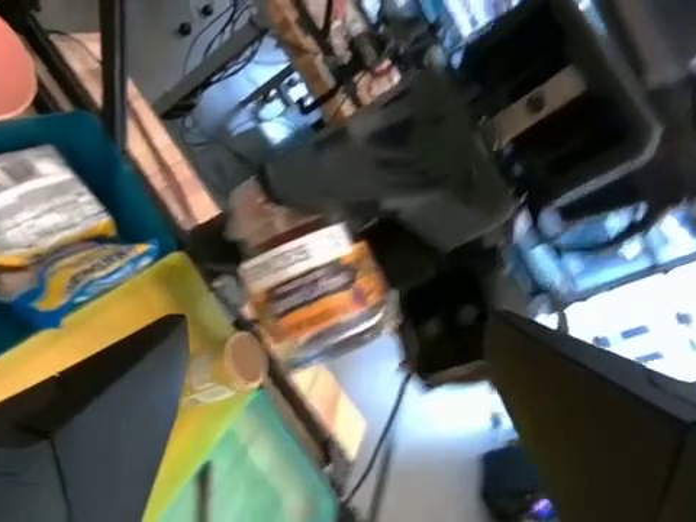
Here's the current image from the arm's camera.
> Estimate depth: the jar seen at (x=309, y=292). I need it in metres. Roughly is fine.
about 0.14 metres
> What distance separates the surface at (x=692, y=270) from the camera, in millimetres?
about 3461 millimetres
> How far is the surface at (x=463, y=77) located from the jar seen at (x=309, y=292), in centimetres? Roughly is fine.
about 9 centimetres
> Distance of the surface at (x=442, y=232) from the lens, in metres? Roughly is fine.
about 0.17 metres
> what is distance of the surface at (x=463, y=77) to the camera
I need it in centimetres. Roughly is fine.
about 17 centimetres
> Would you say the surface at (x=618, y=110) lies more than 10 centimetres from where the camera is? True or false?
true
